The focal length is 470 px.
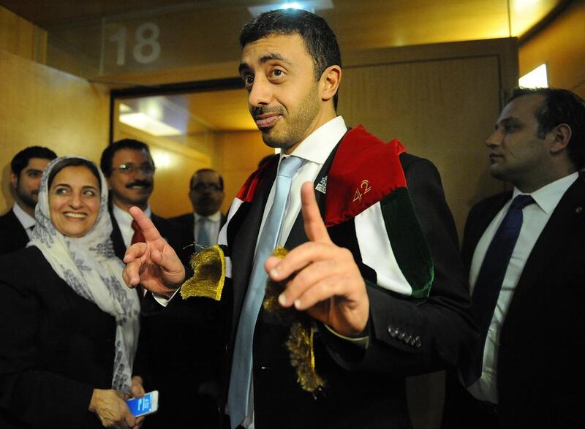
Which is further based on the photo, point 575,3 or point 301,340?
point 575,3

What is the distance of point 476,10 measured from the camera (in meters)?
2.49

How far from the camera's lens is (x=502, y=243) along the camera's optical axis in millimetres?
1795

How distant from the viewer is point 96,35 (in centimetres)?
308

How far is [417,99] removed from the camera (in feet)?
8.37

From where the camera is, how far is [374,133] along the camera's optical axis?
2.61m

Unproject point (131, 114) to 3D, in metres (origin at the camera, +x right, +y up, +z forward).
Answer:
(-1.26, 0.79, 3.73)

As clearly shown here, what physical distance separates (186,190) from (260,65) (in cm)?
422

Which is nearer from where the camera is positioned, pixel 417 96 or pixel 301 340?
pixel 301 340

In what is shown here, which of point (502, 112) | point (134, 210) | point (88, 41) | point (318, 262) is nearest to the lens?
point (318, 262)

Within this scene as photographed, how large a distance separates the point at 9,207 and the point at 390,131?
7.44 feet

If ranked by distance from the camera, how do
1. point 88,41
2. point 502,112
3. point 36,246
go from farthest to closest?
point 88,41 → point 502,112 → point 36,246

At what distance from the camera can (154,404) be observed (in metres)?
1.54

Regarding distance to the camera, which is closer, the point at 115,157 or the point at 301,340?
the point at 301,340

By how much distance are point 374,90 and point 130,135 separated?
2017mm

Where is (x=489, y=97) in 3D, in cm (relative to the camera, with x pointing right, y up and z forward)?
(102, 61, 246)

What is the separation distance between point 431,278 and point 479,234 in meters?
1.29

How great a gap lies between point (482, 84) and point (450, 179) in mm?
517

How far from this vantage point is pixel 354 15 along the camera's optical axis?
2.63 m

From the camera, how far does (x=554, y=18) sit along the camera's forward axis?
2.24m

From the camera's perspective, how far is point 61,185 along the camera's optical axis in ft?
6.23

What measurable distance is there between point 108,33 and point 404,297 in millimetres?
2933

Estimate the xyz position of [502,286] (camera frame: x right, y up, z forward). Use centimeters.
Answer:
(76, -26, 171)
